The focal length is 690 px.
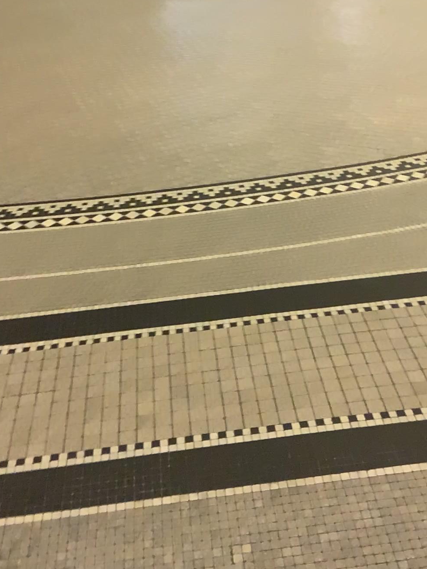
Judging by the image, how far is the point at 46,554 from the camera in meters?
1.48

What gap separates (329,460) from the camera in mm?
1612

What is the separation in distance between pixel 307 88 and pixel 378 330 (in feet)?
6.12

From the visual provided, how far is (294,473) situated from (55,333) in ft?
2.74

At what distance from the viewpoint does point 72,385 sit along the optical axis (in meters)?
1.87

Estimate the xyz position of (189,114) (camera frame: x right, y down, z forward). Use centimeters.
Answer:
(-12, -82, 329)

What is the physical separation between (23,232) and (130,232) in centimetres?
40

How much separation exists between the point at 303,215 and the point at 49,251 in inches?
35.9

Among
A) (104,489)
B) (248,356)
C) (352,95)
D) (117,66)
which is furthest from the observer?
(117,66)

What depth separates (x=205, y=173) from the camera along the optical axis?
280 centimetres

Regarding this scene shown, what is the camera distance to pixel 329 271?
220 cm

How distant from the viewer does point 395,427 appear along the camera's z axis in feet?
5.48

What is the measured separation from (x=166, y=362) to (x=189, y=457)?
0.33 m

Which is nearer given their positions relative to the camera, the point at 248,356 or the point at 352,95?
the point at 248,356

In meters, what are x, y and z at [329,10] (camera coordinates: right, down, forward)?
(0.78, -1.85, 4.54)

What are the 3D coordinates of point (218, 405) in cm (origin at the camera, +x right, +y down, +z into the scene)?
(1, 30, 178)

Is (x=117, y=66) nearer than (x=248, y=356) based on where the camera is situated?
No

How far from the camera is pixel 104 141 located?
10.2 ft

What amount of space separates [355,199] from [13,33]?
311 centimetres

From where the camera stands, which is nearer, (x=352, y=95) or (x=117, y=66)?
(x=352, y=95)

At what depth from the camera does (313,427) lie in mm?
1691

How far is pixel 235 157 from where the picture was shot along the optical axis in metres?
2.90

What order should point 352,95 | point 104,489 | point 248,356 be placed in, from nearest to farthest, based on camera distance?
point 104,489 < point 248,356 < point 352,95
